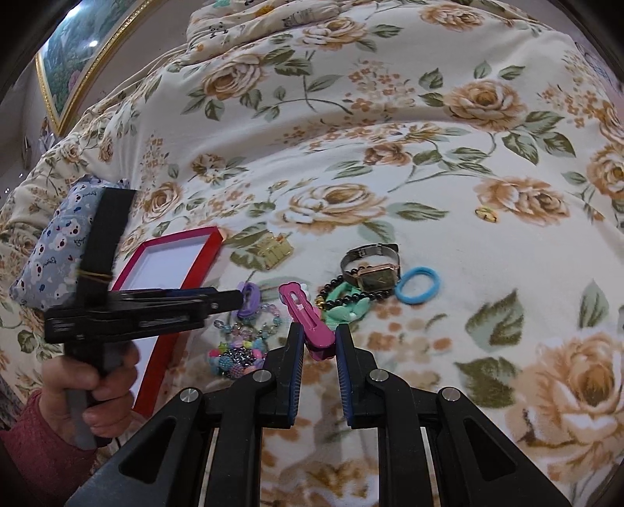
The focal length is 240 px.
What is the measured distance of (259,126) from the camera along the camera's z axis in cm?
47.5

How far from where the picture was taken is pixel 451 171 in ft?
0.996

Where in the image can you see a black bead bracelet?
[351, 298]

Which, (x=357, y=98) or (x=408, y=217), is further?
(x=357, y=98)

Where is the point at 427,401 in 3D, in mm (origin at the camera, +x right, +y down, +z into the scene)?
(37, 45, 65)

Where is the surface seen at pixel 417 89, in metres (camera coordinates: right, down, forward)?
(0.210, -0.371, 0.365)

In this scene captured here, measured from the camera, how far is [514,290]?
15.9cm

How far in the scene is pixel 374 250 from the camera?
24.6 centimetres

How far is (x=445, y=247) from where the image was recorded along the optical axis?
21.8 cm

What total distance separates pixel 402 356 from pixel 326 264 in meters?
0.129

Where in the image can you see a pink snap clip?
(308, 320)

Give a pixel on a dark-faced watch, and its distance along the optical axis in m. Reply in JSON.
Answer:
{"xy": [376, 269], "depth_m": 0.200}

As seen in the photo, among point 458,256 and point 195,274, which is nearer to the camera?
point 458,256

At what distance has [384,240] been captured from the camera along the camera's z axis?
9.96 inches

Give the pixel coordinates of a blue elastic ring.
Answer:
[417, 285]

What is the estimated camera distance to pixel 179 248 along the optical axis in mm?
384

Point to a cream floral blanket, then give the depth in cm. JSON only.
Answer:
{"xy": [429, 117], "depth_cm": 38.3}

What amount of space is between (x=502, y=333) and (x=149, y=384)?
33.9 cm

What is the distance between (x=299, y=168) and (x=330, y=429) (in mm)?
424

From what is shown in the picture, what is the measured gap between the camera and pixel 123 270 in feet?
1.143

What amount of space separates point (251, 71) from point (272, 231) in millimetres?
430
